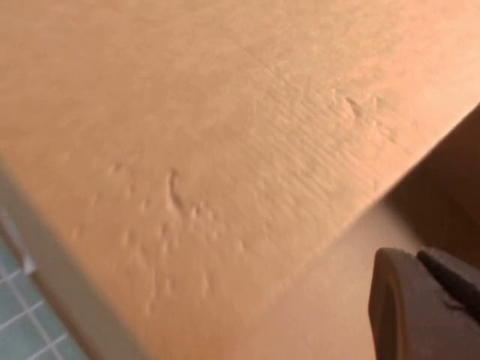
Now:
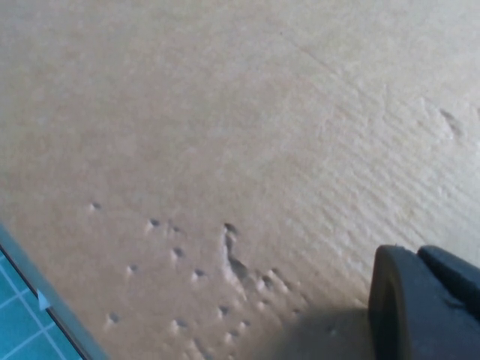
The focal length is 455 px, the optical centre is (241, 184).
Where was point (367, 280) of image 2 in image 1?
[273, 211]
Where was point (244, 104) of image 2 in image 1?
[195, 87]
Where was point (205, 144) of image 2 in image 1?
[161, 113]
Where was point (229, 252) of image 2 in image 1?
[171, 189]
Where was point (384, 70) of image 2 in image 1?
[307, 67]
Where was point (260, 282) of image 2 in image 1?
[193, 211]
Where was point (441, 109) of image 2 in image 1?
[347, 98]
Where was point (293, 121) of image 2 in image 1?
[231, 101]
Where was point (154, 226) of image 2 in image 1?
[116, 169]
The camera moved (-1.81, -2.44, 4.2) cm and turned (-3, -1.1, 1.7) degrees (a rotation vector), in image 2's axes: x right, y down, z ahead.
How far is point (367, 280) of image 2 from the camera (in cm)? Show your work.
In image 1: (273, 211)
Lens distortion: small
Without the rotation = (273, 211) rotated by (3, 1.1, -1.7) degrees = (282, 186)
Disparity in y = 186 - 280 = -94 px
Pixels from centre = 186 - 184 = 2 px
Depth = (focal length × move down - pixels from centre × move ahead) / disparity = (455 × (-2.44) - 2 × 4.2) / (-94) = (-1110.2 - 8.4) / (-94) = -1118.6 / (-94) = 11.9 cm
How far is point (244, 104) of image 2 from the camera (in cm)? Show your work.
In image 1: (195, 87)
Lens distortion: small
Without the rotation = (195, 87) rotated by (3, 1.1, -1.7) degrees = (200, 63)
Disparity in x = 200 - 244 = -44 px
Pixels from centre = 200 - 241 = -41 px
Depth = (focal length × move right - pixels from centre × move ahead) / disparity = (455 × (-1.81) - (-41) × 4.2) / (-44) = (-823.55 - (-172.2)) / (-44) = -651.35 / (-44) = 14.8 cm
